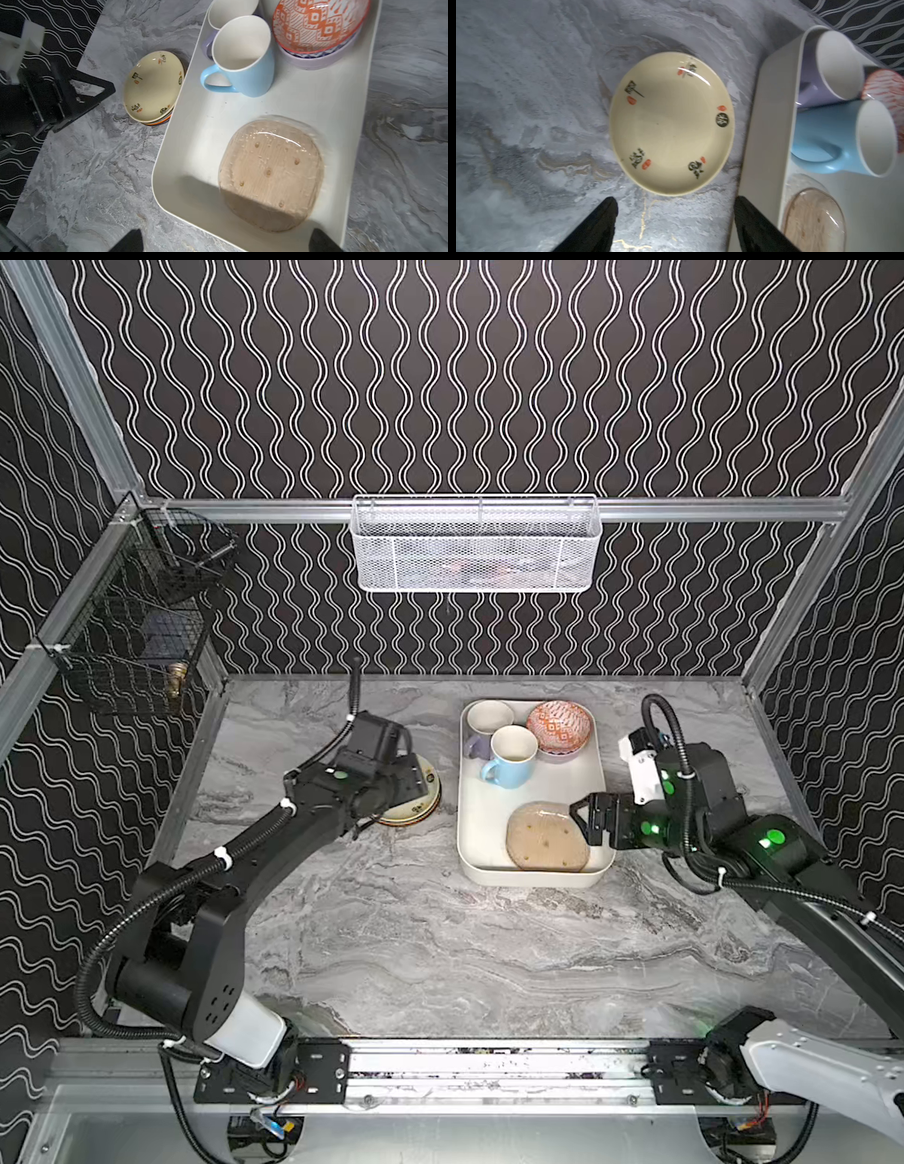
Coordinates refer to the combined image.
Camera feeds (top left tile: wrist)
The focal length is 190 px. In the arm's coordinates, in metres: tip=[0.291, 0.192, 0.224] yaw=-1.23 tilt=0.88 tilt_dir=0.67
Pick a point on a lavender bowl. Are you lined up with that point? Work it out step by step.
Lavender bowl: at (316, 59)
Spot straight below the gripper: (277, 216)
Gap right in the image ~ 0.079 m
Gap up in the image ~ 0.185 m
Image right, in the arm's axes = (cos(yaw), sin(yaw)) = (cos(-1.23), sin(-1.23)) = (0.334, -0.942)
Image up, in the arm's axes = (-sin(yaw), cos(yaw)) = (0.942, 0.334)
Move = gap right * image right + gap up * image up = 0.079 * (0.334, -0.942) + 0.185 * (0.942, 0.334) = (0.201, -0.013) m
Goal = tip + move = (0.291, 0.192) + (0.201, -0.013) = (0.492, 0.179) m
Length of the move = sqrt(0.201**2 + (-0.013)**2) = 0.201 m
Lined up (within 0.02 m)? 0.201 >= 0.02, so no
